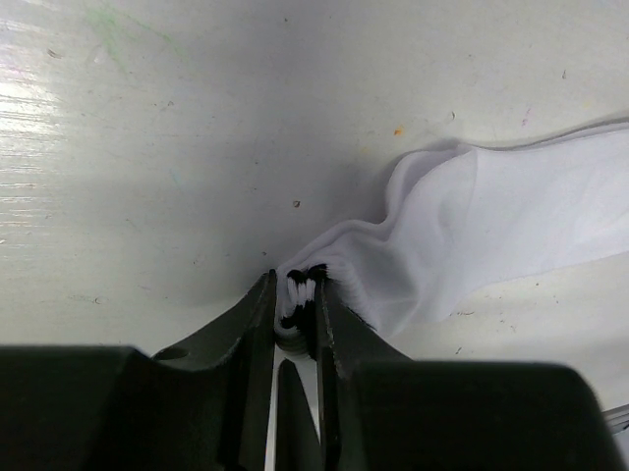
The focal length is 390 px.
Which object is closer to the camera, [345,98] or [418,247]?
[345,98]

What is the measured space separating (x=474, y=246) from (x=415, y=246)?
0.143 feet

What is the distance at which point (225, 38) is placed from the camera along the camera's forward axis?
0.322 ft

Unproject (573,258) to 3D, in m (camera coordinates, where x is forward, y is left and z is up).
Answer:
(0.220, -0.150, -0.012)

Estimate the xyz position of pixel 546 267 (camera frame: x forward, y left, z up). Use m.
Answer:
(0.217, -0.133, -0.017)

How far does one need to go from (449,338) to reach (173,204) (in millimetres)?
184

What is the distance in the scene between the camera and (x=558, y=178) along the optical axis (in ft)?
0.58

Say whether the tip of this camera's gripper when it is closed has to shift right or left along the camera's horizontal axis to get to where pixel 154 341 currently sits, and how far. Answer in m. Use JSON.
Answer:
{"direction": "left", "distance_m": 0.056}

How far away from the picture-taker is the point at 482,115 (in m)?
0.14

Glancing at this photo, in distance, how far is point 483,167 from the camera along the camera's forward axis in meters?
0.16

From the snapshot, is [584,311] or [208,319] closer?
[208,319]

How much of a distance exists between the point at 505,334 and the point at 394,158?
0.18m

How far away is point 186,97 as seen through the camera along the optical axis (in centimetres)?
10.3

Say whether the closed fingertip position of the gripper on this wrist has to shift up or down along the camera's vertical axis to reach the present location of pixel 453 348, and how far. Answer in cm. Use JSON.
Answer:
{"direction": "down", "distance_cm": 5.3}

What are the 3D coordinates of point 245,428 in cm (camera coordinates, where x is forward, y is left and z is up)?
(7.2, 1.3, -3.6)

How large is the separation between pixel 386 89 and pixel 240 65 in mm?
47

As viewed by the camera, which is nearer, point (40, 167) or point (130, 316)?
point (40, 167)

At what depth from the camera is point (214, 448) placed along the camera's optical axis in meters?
0.06

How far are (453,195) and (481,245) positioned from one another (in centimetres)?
4.1

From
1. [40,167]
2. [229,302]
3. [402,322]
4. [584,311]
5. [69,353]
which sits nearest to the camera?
[69,353]

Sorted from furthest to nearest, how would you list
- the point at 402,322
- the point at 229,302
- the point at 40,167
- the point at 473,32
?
the point at 402,322, the point at 229,302, the point at 473,32, the point at 40,167

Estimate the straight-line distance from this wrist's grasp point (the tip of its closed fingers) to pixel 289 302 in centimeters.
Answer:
0.8

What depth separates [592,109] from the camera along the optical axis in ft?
0.53

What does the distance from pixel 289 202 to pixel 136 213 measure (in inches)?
1.95

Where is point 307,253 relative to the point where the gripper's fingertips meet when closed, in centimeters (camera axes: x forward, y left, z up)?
(0.2, -0.4, 1.2)

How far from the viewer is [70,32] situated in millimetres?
87

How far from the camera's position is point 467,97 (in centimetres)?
13.5
